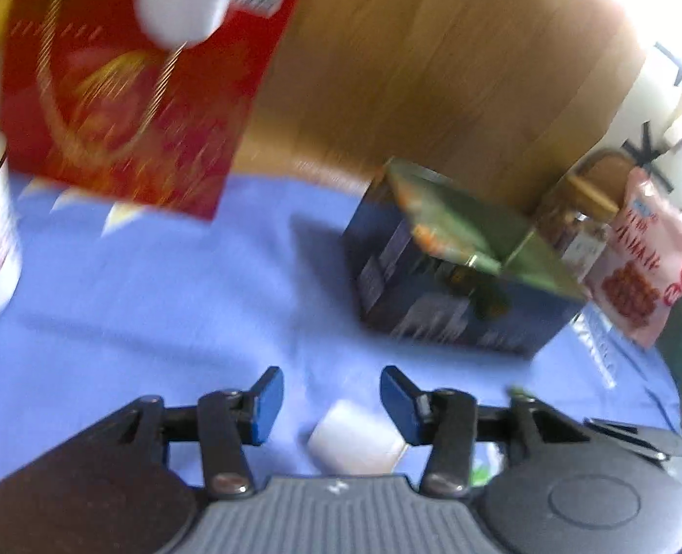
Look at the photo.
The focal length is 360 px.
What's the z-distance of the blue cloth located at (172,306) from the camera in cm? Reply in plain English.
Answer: It's 20.3 centimetres away.
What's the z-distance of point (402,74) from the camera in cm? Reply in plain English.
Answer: It's 30.9 centimetres away.
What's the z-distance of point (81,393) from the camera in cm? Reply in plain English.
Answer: It's 14.4 centimetres away.
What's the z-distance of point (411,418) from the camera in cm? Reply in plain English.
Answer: It's 10.3 centimetres away.
